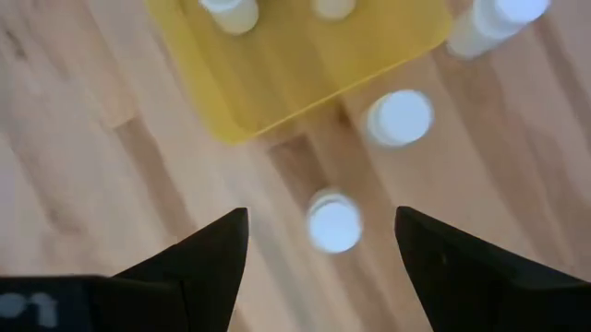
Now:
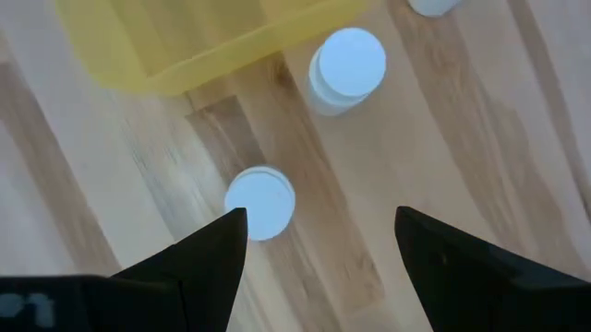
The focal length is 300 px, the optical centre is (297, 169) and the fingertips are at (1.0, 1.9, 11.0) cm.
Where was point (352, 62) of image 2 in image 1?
[404, 118]
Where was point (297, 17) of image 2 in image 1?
[361, 85]
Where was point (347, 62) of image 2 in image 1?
[400, 118]
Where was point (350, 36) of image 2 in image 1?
[401, 100]
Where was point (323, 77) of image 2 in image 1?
[381, 126]
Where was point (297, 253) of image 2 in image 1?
[358, 262]
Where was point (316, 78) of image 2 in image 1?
[374, 125]
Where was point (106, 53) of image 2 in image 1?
[213, 113]
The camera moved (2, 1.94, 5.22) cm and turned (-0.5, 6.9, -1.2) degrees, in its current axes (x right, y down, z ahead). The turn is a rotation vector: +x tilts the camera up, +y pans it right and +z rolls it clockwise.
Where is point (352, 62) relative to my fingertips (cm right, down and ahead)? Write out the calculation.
Match in image 1: (404, 118)
Lens distortion: small
Without the rotation = (404, 118) rotated by (0.5, -6.9, 1.2) degrees = (366, 119)
Shift in y = 119 - 62 = 57 px
Pixels from centre = 119 - 169 = -50 px
Depth = (focal length * move down - pixels from centre * move ahead) / shift = (300 * 1.94 - (-50) * 5.22) / 57 = (582 - (-261)) / 57 = 843 / 57 = 14.8 cm
Right of the camera = (x - centre x) * depth / focal length = (352 - 297) * 14.8 / 300 = 2.7 cm
Down from the camera = (y - centre y) * depth / focal length = (62 - 169) * 14.8 / 300 = -5.3 cm
Offset = (right, down, depth) - fingertips = (2.7, -5.3, 14.8) - (1.0, 1.9, 11.0) = (1.7, -7.2, 3.8) cm
If I closed now, would that point be between the fingertips? no
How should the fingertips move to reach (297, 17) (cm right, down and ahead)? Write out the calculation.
Match in image 1: (361, 85)
Lens distortion: small
Without the rotation = (361, 85) rotated by (0.5, -6.9, 1.2) degrees = (326, 85)
Shift in y = 85 - 17 = 68 px
Pixels from centre = 85 - 169 = -84 px
Depth = (focal length * move down - pixels from centre * move ahead) / shift = (300 * 1.94 - (-84) * 5.22) / 68 = (582 - (-438.48)) / 68 = 1020.48 / 68 = 15.0 cm
Right of the camera = (x - centre x) * depth / focal length = (297 - 297) * 15.0 / 300 = 0.0 cm
Down from the camera = (y - centre y) * depth / focal length = (17 - 169) * 15.0 / 300 = -7.6 cm
Offset = (right, down, depth) - fingertips = (0.0, -7.6, 15.0) - (1.0, 1.9, 11.0) = (-1.0, -9.5, 4.0) cm
If I closed now, would that point be between the fingertips? no
